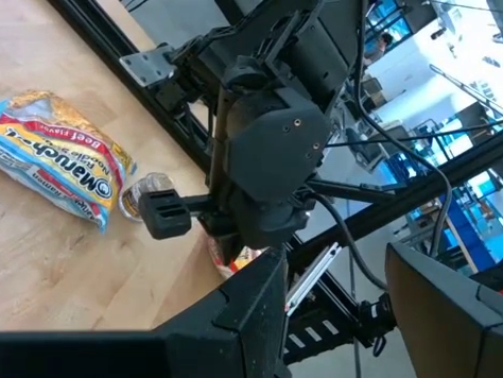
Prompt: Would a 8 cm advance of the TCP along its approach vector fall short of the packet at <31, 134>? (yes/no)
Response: yes

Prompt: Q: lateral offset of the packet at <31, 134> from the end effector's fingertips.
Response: left: 25.3 cm

